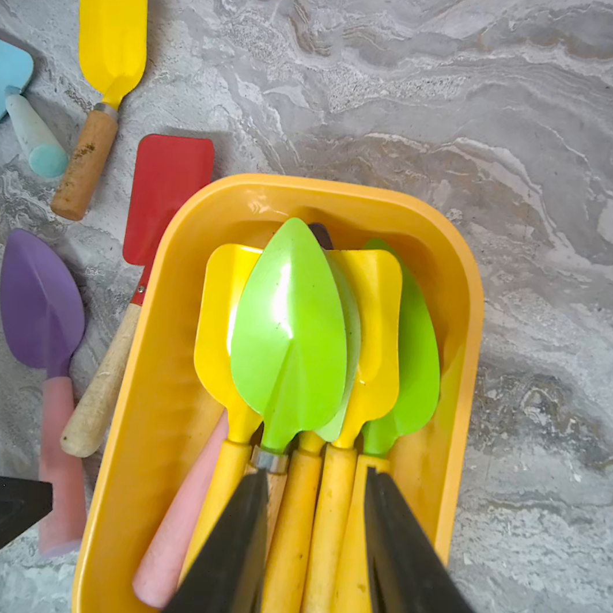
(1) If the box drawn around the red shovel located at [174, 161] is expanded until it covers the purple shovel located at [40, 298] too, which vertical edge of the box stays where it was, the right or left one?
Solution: right
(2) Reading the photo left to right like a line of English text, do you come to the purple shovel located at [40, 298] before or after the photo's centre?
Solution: before
